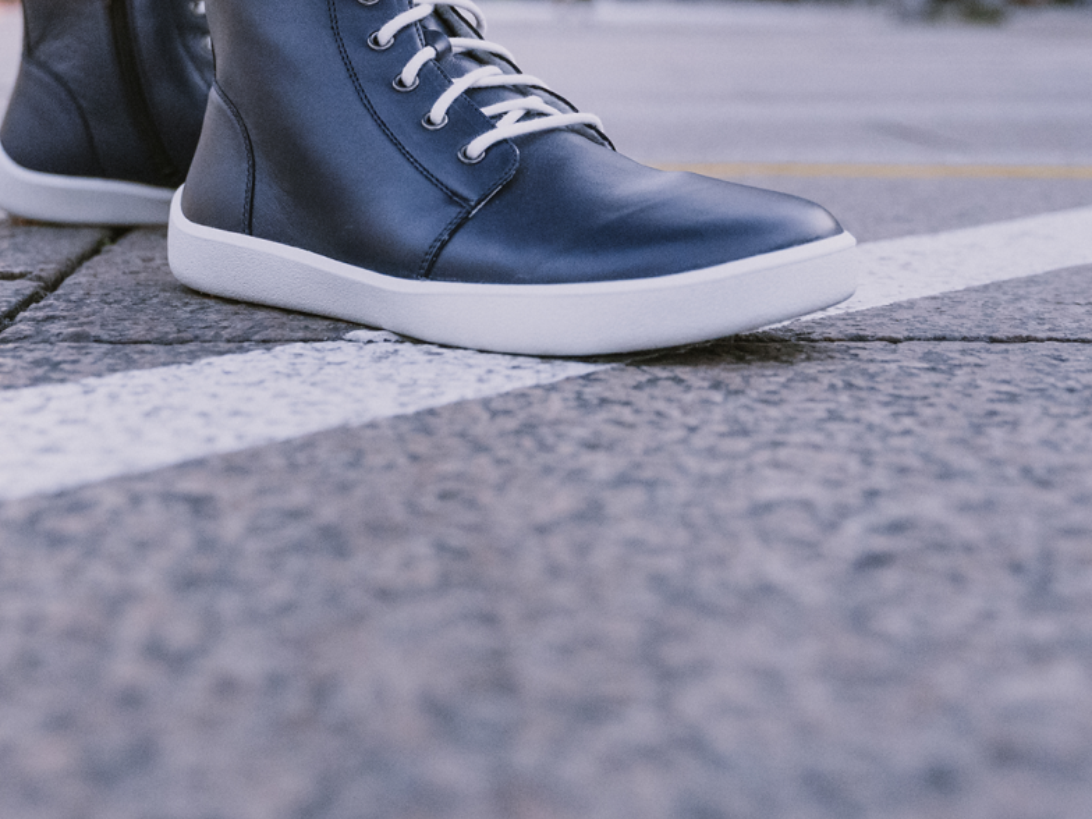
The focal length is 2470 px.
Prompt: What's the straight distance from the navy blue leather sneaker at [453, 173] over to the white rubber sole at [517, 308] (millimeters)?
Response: Approximately 79 millimeters.

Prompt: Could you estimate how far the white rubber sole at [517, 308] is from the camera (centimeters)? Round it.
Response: 100 centimeters.

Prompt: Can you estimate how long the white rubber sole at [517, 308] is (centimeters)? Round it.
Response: It measures roughly 27 centimeters.

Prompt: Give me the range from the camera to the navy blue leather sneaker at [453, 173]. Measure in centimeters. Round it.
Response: About 105 centimeters from the camera.

